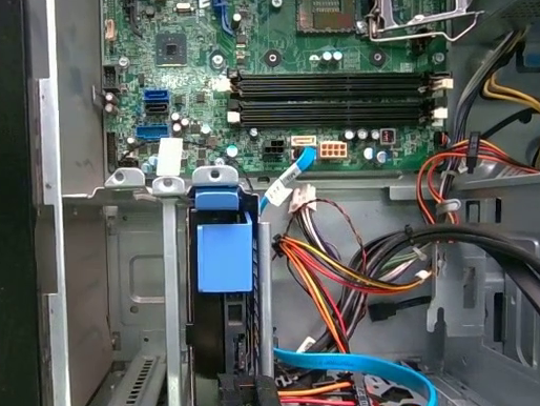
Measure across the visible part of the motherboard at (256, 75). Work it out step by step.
Real size ≈ 23.8 cm
Edges: (103, 75), (442, 75)
Apparent size = 442 - 103 = 339 px
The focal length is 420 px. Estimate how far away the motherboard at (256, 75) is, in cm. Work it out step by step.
Depth = focal length × real size / apparent size = 420 × 23.8 / 339 = 29.5 cm
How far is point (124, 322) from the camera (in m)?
0.318
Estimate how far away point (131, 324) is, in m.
0.318
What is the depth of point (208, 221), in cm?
16.3
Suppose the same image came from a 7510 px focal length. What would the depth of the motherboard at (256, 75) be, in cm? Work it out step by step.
Depth = focal length × real size / apparent size = 7510 × 23.8 / 339 = 527.3 cm
